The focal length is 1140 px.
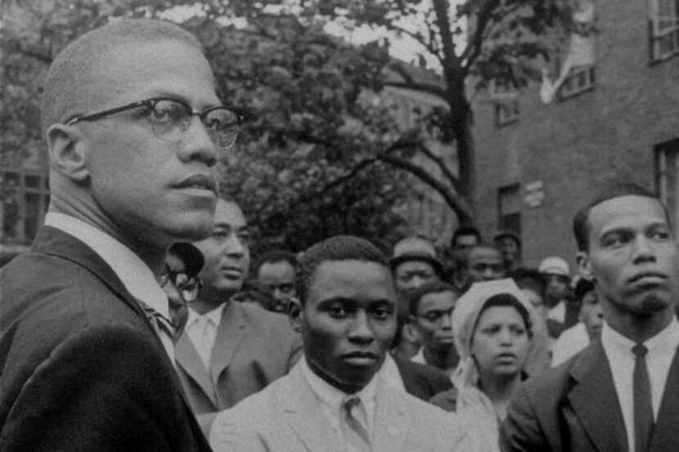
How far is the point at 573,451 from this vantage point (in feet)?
11.8

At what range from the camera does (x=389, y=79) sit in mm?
13117

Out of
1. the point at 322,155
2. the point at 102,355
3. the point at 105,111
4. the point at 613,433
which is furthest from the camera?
the point at 322,155

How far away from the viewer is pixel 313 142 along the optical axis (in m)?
12.7

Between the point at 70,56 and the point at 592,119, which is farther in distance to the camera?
the point at 592,119

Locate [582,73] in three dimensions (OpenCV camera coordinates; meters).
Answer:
(3.76, -2.37, 17.62)

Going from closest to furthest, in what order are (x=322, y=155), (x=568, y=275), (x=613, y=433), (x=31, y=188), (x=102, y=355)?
1. (x=102, y=355)
2. (x=613, y=433)
3. (x=568, y=275)
4. (x=322, y=155)
5. (x=31, y=188)

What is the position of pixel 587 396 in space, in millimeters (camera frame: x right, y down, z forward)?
(792, 545, 3623)

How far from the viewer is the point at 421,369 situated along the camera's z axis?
6121 mm

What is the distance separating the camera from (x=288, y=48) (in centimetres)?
1113

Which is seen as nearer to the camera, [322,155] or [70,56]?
[70,56]

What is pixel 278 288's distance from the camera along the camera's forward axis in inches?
327

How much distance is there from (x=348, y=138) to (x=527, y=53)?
2.40 m

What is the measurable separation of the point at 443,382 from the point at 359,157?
7.96 m

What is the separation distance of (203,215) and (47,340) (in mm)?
511

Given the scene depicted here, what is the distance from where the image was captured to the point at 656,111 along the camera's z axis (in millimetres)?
15422

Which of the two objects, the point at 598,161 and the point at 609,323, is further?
the point at 598,161

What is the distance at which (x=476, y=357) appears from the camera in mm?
5672

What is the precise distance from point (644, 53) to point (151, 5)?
312 inches

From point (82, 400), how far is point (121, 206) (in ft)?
1.66

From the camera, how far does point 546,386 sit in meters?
3.76

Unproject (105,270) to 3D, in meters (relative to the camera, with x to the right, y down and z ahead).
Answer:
(-0.40, 0.08, 1.93)

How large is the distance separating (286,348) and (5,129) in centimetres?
877
